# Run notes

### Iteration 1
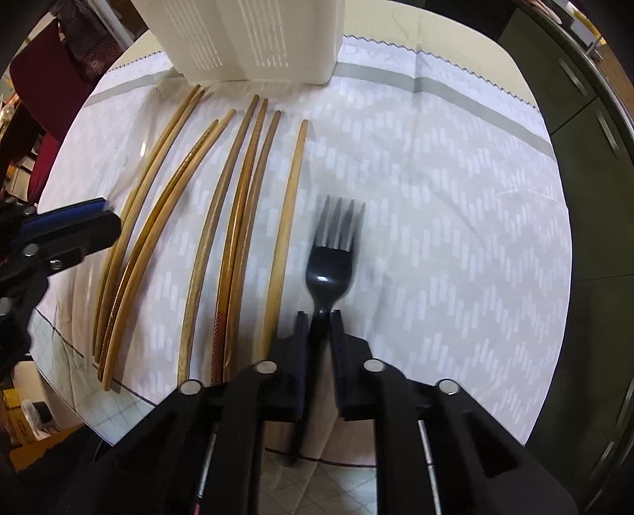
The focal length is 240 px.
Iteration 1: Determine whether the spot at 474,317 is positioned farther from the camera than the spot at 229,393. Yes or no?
yes
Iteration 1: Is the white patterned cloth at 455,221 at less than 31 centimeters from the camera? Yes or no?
yes

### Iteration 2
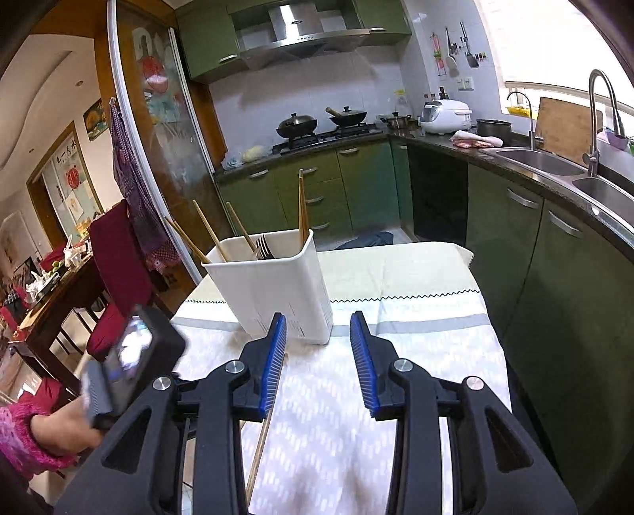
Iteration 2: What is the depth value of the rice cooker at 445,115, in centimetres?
104.5
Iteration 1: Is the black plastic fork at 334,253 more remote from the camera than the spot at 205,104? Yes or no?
no
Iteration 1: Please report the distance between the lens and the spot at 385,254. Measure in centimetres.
13.2
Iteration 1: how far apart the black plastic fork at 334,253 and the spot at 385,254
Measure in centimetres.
3.0
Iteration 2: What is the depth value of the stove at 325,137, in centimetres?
165.9
